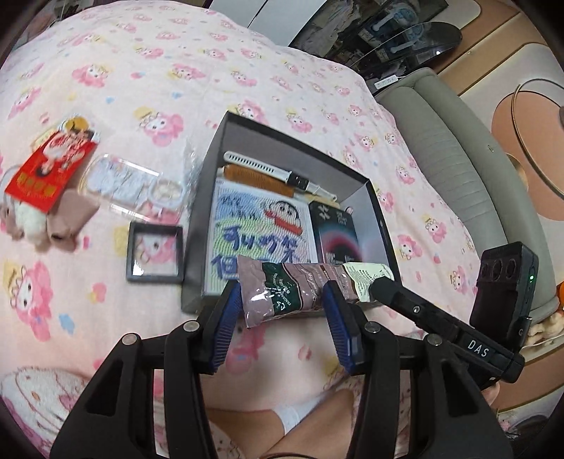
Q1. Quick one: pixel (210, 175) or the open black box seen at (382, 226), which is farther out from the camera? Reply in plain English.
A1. Of the pair the open black box seen at (382, 226) and pixel (210, 175), the one farther out is the open black box seen at (382, 226).

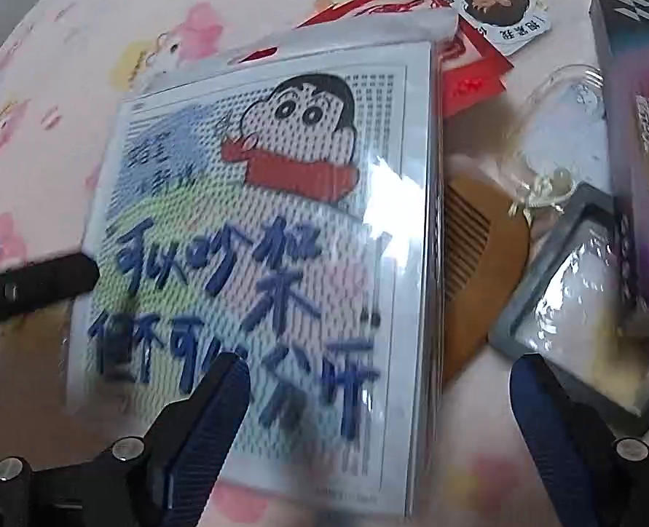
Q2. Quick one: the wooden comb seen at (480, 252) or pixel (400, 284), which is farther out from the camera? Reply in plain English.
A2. Of the pair pixel (400, 284) and the wooden comb seen at (480, 252), the one farther out is the wooden comb seen at (480, 252).

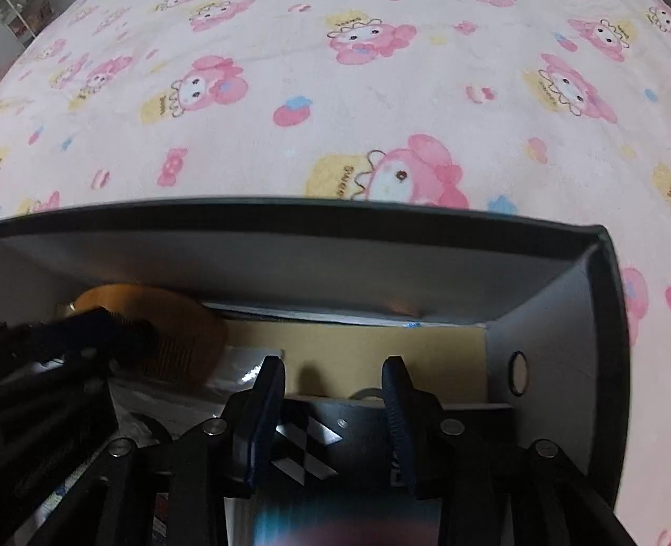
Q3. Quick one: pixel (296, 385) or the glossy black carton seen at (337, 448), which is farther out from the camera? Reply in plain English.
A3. Of the pair the glossy black carton seen at (337, 448) and pixel (296, 385), the one farther out is pixel (296, 385).

